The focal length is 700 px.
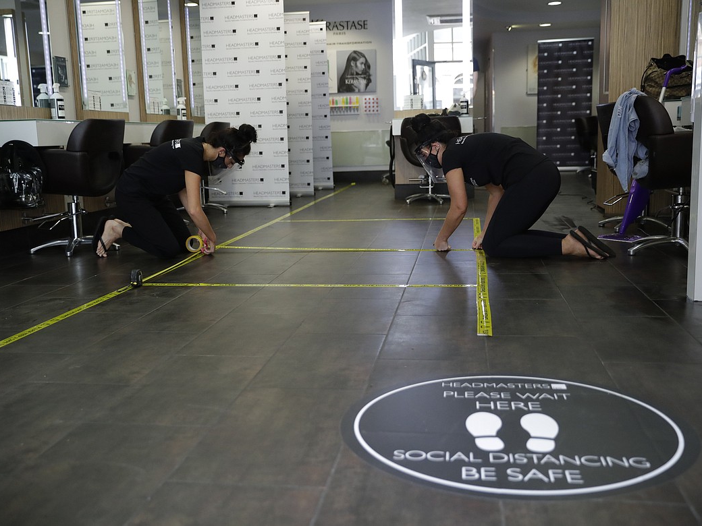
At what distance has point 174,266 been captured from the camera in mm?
4967

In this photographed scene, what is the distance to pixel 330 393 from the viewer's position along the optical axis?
7.77 ft

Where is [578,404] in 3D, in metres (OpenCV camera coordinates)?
(0.70, 0.44, 2.19)

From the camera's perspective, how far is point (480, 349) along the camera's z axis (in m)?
2.80

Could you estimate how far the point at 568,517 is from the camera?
1559 millimetres

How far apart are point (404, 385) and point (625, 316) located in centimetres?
139

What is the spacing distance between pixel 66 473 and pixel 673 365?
2072mm

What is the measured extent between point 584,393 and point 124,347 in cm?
187

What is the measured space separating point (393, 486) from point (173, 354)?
4.72ft

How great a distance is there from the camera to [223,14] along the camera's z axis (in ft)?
29.3

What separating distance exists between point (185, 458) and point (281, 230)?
192 inches

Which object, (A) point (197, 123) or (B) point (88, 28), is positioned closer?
(B) point (88, 28)

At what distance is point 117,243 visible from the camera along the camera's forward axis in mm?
6112

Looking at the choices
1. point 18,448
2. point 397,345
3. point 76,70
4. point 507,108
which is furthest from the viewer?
point 507,108

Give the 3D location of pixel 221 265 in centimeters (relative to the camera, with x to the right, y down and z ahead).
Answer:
(-92, 2, 495)

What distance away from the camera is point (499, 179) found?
15.7 feet

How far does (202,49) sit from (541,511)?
8406mm

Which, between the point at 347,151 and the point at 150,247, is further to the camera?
the point at 347,151

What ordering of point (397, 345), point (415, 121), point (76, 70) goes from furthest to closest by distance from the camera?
point (76, 70), point (415, 121), point (397, 345)

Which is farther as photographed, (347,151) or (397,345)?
(347,151)

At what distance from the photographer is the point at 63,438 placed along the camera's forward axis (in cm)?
207

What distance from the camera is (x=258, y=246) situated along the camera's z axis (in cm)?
575

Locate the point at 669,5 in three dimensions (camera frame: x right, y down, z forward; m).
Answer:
(2.96, -2.39, 6.59)
